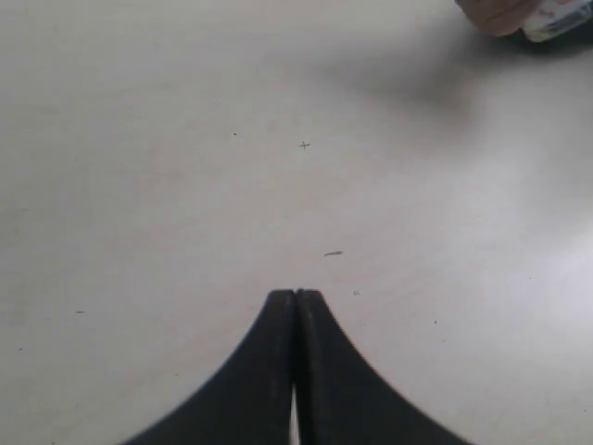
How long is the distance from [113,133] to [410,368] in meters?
0.274

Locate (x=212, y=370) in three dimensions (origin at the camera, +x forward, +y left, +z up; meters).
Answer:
(0.261, 0.047, -0.096)

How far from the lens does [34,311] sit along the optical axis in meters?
0.264

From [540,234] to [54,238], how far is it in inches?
14.21

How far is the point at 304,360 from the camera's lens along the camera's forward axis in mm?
88

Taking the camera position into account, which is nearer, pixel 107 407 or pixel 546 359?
pixel 107 407

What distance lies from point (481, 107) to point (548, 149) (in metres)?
0.075

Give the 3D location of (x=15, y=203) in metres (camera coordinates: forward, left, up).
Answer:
(0.305, 0.185, -0.001)

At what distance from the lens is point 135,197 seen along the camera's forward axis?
0.324 metres

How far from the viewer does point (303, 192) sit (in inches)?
13.97

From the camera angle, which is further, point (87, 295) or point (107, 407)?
point (87, 295)

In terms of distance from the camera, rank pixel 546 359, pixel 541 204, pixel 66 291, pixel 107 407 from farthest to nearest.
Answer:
pixel 541 204 > pixel 546 359 > pixel 66 291 > pixel 107 407

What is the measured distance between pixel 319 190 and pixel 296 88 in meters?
0.124

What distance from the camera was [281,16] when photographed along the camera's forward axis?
50.5cm

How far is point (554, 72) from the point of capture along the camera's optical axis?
0.533m

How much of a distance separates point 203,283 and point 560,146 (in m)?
0.369

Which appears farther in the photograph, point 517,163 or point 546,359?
point 517,163

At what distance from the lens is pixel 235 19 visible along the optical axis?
0.484 meters

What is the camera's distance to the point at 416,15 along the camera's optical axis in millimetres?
558

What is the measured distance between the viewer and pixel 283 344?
88 millimetres

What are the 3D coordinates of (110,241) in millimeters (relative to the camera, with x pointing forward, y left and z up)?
(300, 120, -26)

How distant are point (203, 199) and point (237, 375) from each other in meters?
0.265

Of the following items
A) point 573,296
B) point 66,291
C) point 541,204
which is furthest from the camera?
point 541,204
